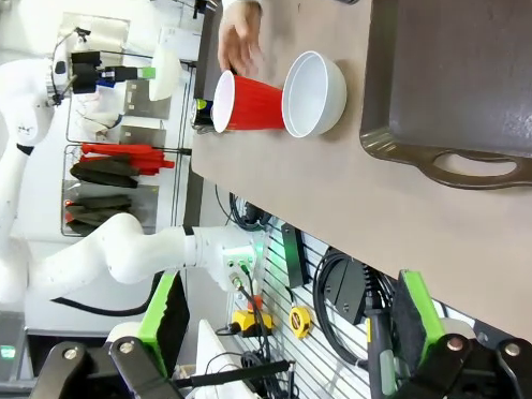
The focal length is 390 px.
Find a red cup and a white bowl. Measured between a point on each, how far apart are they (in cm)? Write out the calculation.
Red cup: pixel (248, 103), depth ≈ 56.8 cm
White bowl: pixel (309, 78), depth ≈ 53.2 cm
Gap in the image plane ≈ 9.3 cm
Depth gap = 56.8 - 53.2 = 3.6 cm
Total distance = √(gap in the image plane² + depth gap²) = √(9.3² + 3.6²) = 10.0 cm
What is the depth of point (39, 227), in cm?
375.1
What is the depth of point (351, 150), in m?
0.473
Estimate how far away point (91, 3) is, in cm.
370.5
